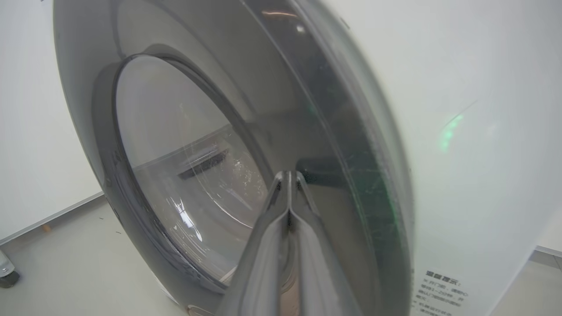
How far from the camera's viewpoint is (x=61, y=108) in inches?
29.66

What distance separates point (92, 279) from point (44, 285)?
138mm

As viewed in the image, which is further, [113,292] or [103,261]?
[103,261]

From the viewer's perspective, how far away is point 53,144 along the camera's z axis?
0.760 metres

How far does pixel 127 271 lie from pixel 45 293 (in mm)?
214

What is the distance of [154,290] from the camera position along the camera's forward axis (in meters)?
0.588

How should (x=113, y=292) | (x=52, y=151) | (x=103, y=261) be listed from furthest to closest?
(x=52, y=151), (x=103, y=261), (x=113, y=292)

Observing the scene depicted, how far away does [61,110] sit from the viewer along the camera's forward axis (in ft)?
2.484

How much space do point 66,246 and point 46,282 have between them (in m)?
0.145

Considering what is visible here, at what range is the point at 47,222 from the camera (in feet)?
2.629

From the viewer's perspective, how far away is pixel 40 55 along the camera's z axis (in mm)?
663

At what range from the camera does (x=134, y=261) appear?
66.9cm

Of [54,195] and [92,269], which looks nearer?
[92,269]

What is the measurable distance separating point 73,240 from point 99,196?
269 mm

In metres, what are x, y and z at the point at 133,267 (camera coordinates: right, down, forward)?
(-0.447, 0.338, 0.649)

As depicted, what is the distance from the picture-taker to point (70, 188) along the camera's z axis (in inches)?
33.06

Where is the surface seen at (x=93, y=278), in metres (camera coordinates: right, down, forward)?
(-0.545, 0.356, 0.608)

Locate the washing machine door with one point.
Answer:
(175, 175)
